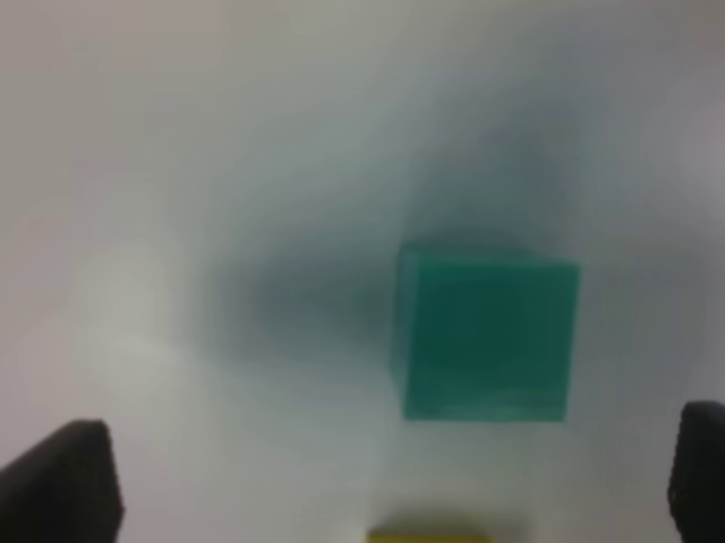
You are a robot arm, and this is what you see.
### Compute the depth of the surface at (519, 163) in camera coordinates.
1) 15.2 inches 2) 7.8 inches 3) 4.0 inches
2)

### Where along the depth axis is the surface at (559, 69), counting from the camera?
1) 4.8 inches 2) 19.3 inches 3) 12.2 inches 4) 7.7 inches
4)

### Find the distance between the surface at (385, 430) and the camera.
1) 12.8 inches 2) 8.0 inches
2)

### Report the depth value at the surface at (356, 301).
1) 7.8 inches 2) 5.0 inches
1)

